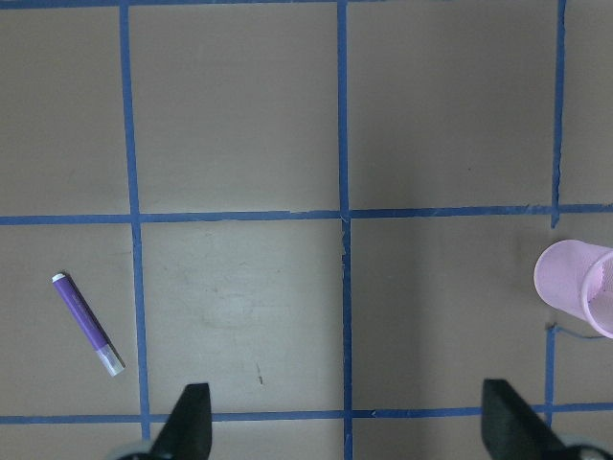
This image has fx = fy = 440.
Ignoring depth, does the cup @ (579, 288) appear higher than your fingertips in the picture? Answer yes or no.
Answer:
Yes
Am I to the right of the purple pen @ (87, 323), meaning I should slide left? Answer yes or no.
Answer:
Yes
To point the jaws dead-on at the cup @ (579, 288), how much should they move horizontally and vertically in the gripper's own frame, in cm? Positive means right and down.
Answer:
[+24.3, +2.6]
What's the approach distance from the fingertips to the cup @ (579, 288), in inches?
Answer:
10.3
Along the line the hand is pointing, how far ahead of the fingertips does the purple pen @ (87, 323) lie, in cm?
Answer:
34.2
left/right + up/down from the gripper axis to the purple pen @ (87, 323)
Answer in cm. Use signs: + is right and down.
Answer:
[-27.0, +8.8]
